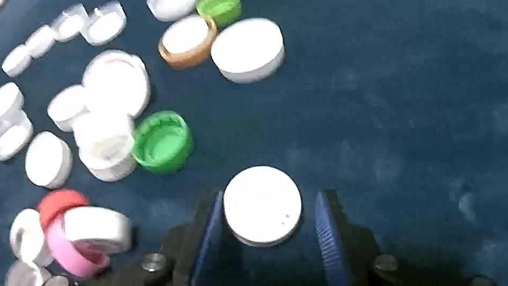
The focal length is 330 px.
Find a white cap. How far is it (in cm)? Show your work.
Location: (263, 212)
Edge pixels: (259, 166), (266, 247)
Span in pixels = sqrt((266 - 259)**2 + (247 - 166)**2) = 81 px
True span ~ 3.2 cm
Distance = focal length * true span / span in pixels = 330 * 3.2 / 81 = 13.0 cm
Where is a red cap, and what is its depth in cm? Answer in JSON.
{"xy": [59, 203], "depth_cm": 12.5}
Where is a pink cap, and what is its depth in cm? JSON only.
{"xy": [76, 257], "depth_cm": 11.3}
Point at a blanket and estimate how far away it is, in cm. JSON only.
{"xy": [484, 102], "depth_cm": 13.9}
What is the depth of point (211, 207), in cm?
11.0
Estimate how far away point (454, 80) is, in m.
0.150
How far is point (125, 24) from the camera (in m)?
0.248
